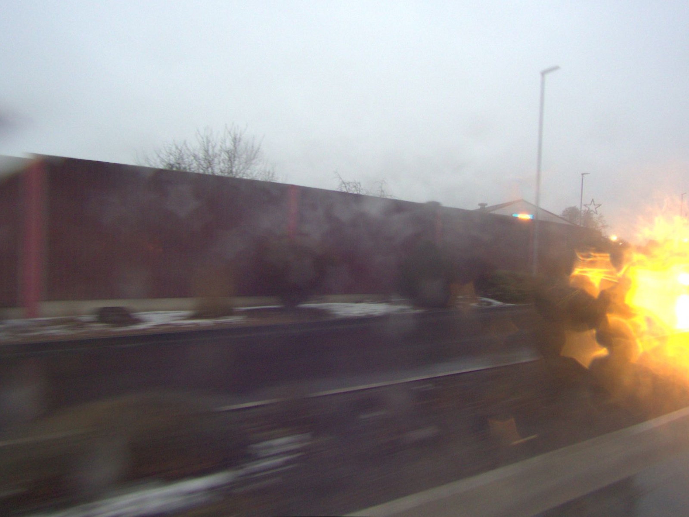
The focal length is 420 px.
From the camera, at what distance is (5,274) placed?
8.45 metres

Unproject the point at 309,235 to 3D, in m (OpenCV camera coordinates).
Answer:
(-0.87, -0.54, 10.56)

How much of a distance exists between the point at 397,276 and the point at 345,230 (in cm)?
208

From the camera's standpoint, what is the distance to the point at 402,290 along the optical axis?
41.9 ft

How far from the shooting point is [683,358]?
20.4ft

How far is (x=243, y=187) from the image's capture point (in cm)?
1106

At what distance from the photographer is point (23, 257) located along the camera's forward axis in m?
8.62

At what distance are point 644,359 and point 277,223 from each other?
8521 mm

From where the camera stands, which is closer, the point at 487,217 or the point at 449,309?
the point at 449,309

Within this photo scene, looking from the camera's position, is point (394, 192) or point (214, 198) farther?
point (394, 192)

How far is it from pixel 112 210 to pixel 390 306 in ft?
23.9

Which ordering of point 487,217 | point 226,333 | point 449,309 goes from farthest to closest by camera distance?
point 487,217
point 449,309
point 226,333

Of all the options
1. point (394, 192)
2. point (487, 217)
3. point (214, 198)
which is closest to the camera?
point (214, 198)

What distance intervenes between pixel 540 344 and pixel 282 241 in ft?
21.6

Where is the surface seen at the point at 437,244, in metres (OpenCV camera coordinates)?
(2.76, -0.40, 12.76)

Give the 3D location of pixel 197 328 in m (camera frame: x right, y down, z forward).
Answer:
(-2.83, 1.30, 8.05)

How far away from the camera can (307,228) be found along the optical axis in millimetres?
12065

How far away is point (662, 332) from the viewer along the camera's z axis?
8546 millimetres

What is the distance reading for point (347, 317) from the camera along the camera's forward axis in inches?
395

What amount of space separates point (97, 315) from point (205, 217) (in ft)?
11.7

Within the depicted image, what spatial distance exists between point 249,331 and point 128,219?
13.1 feet

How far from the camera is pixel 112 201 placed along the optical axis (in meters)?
9.45

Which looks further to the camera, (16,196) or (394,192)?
(394,192)
